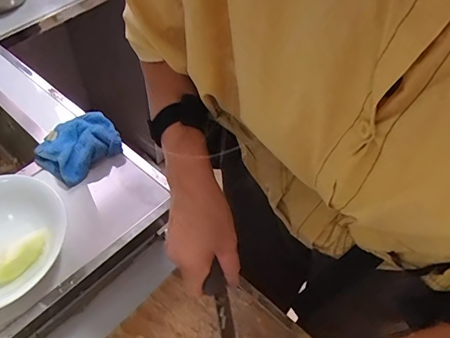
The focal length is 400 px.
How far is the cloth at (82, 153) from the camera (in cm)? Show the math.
Edge pixels: (44, 170), (112, 122)
True size ≈ 11.7 cm
Size in the image = √((112 − 44)² + (170 − 122)²) = 83 px
Distance from the camera = focal length × true size ÷ size in the image = 400 × 11.7 ÷ 83 = 56.4 cm
